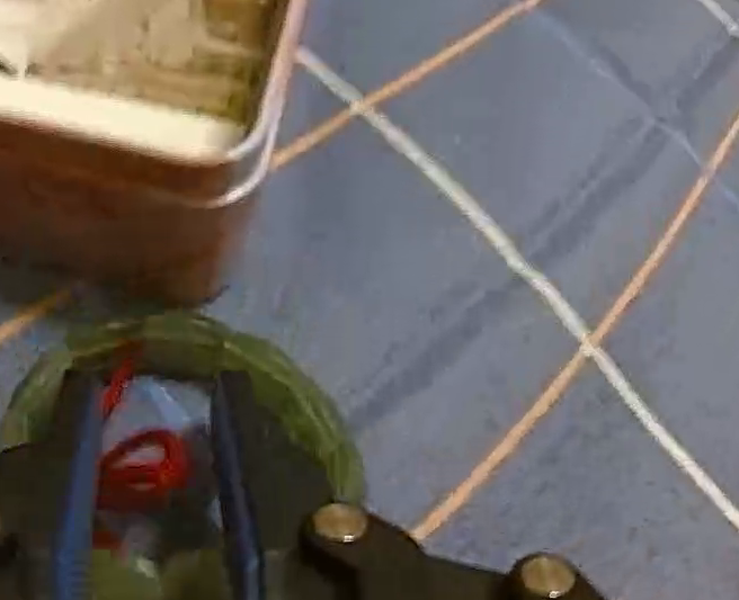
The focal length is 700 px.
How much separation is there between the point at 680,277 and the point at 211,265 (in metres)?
0.138

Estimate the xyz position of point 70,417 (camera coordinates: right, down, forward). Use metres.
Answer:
(-0.044, 0.019, 0.097)

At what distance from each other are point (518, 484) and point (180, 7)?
0.159 meters

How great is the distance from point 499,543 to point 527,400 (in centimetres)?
3.4

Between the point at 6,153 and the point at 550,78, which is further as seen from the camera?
the point at 550,78

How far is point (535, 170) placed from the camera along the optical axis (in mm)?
195

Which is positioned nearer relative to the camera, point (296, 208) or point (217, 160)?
point (217, 160)

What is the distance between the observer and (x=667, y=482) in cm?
16.1

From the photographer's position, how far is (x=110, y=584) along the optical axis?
10.2 cm

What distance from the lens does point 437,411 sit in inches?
6.04

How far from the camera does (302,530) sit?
0.083 m

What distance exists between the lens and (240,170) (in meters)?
0.114

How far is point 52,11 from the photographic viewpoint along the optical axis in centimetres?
17.2

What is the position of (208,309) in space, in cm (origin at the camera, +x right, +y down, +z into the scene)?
(-3.5, 0.2, 14.9)

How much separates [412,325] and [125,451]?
70mm

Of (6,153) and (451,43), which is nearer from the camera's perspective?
(6,153)

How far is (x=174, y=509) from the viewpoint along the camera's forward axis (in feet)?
0.416

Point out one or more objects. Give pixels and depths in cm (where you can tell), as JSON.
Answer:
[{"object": "green bangle", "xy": [181, 336]}, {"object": "red cord", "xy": [147, 459]}, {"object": "blue checked cloth", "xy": [559, 127], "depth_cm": 20.7}]
